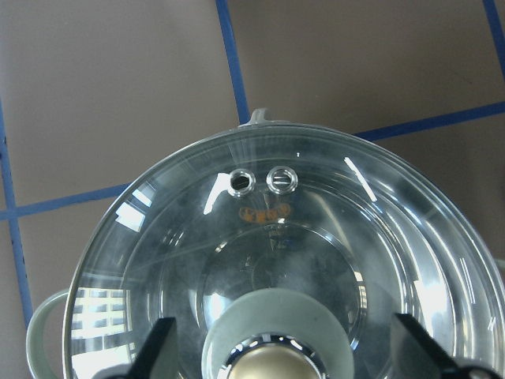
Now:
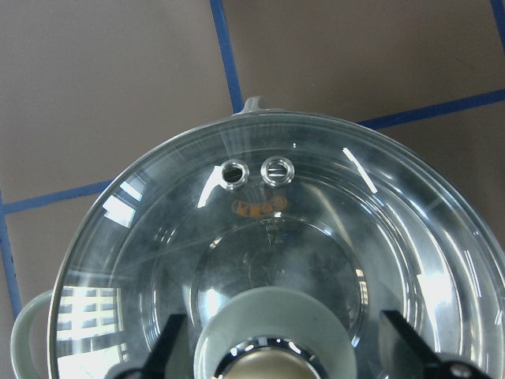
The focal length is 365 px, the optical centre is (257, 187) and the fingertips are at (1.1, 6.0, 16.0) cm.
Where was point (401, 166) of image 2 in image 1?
[398, 177]
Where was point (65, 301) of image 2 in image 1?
[79, 301]
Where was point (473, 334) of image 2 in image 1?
[465, 336]
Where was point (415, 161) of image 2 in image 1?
[411, 172]
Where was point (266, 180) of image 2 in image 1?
[271, 188]
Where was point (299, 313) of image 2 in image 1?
[301, 313]
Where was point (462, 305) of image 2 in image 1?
[455, 308]
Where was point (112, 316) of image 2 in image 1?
[121, 316]
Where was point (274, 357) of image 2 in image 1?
[277, 353]
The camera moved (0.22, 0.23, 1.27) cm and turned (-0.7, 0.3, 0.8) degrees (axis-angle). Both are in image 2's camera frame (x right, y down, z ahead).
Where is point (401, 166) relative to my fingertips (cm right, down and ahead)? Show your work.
In image 1: (398, 177)
Lens distortion: small
Without the rotation = (398, 177) rotated by (0.7, -0.3, -0.8) degrees = (396, 171)
Shift in x = 396 − 401 = -5 px, too small to triangulate
Depth ≈ 18.9 cm
Right of the camera = (x − centre x) × depth ÷ focal length = (401 − 257) × 18.9 ÷ 365 = 7.5 cm
Down from the camera = (y − centre y) × depth ÷ focal length = (166 − 187) × 18.9 ÷ 365 = -1.1 cm
Offset = (right, down, depth) − fingertips = (7.5, -1.1, 18.9) − (1.1, 6.0, 16.0) = (6.4, -7.1, 2.9) cm
Is that point where the fingertips would close? no
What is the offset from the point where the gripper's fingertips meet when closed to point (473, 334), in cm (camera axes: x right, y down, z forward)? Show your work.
In image 1: (465, 336)
Lens distortion: small
Without the rotation = (465, 336) rotated by (0.7, -0.3, -0.8) degrees = (463, 328)
Shift in x = 463 − 473 = -10 px
Pixels from centre = 463 − 257 = 206 px
Depth = (focal length × move right − pixels from centre × move ahead) ÷ shift = (365 × 0.22 − 206 × 1.27) ÷ (-10) = (80.3 − 261.62) ÷ (-10) = -181.32 ÷ (-10) = 18.1 cm
Right of the camera = (x − centre x) × depth ÷ focal length = (473 − 257) × 18.1 ÷ 365 = 10.7 cm
Down from the camera = (y − centre y) × depth ÷ focal length = (334 − 187) × 18.1 ÷ 365 = 7.3 cm
Offset = (right, down, depth) − fingertips = (10.7, 7.3, 18.1) − (1.1, 6.0, 16.0) = (9.6, 1.3, 2.1) cm
Is that point where the fingertips would close? no
